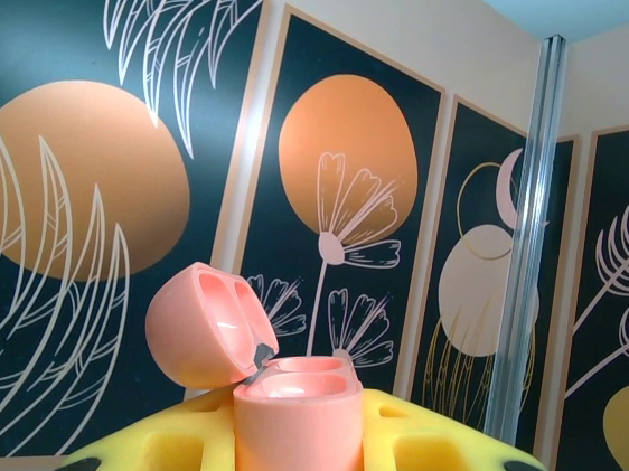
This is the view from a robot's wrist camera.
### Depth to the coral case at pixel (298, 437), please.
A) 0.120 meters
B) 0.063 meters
B)

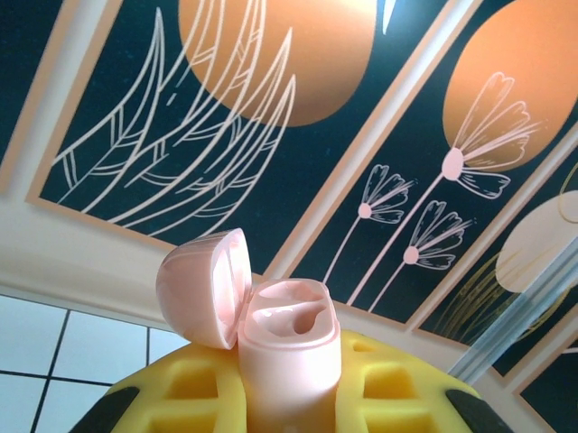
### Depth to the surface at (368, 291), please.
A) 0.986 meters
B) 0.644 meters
B)

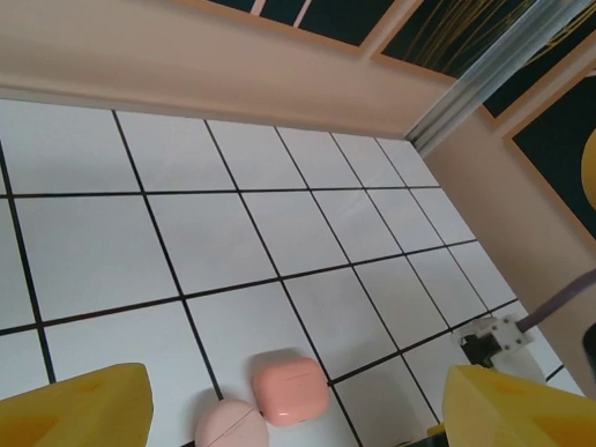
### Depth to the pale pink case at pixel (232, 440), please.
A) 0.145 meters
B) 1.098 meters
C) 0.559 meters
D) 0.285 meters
D)

